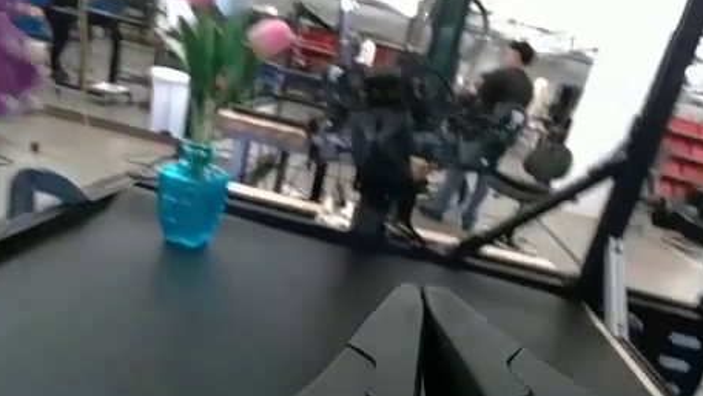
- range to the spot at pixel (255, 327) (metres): 0.50
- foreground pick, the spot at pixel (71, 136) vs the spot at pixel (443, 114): spot at pixel (443, 114)
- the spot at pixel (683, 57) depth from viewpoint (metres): 0.68
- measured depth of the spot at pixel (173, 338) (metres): 0.46
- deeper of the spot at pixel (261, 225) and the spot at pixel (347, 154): spot at pixel (261, 225)
